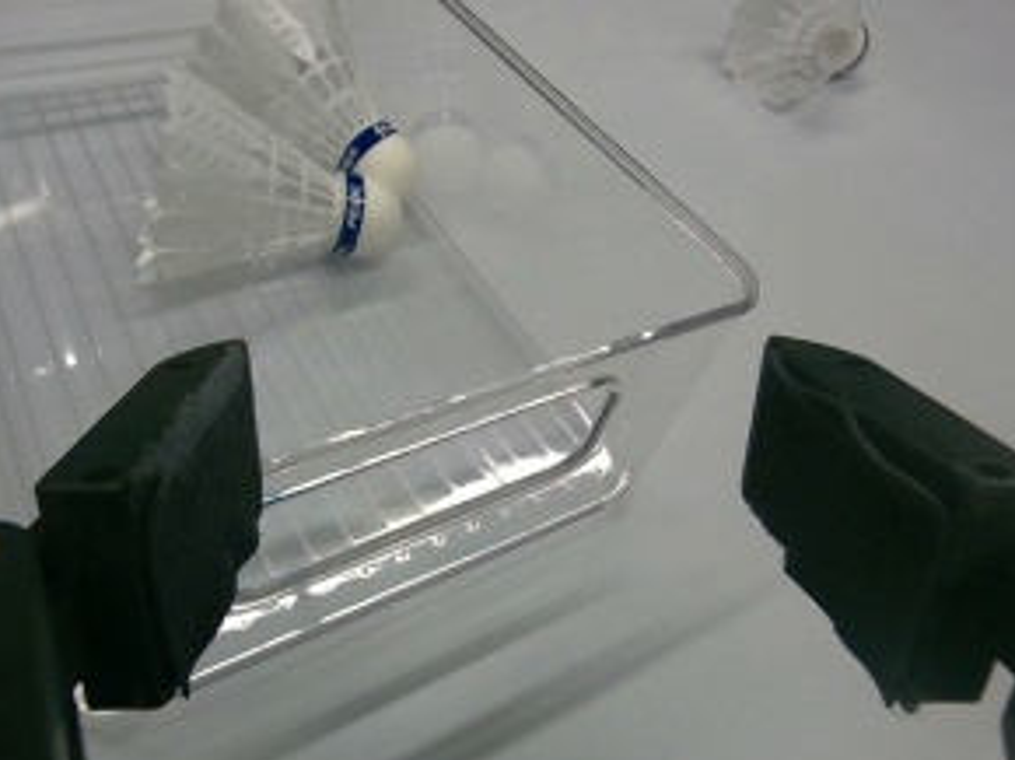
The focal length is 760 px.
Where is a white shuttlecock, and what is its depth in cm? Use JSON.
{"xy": [799, 40], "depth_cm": 38.5}
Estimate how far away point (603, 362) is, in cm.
14.2
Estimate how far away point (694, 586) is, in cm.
20.1
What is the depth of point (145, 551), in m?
0.072
